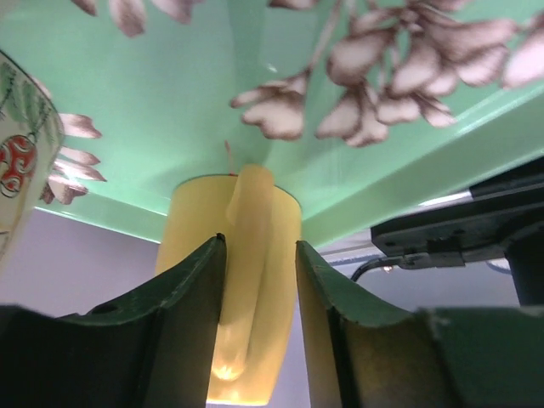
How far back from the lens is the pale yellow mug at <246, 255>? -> The pale yellow mug at <246, 255> sits about 14.9 cm away.
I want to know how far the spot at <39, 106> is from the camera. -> About 12.9 cm.
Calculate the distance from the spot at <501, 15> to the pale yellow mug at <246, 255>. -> Straight line: 12.0 cm.
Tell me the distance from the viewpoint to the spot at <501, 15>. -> Depth: 9.0 cm.
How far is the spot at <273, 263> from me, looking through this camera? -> Approximately 16.5 cm.
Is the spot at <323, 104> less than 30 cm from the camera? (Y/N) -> Y
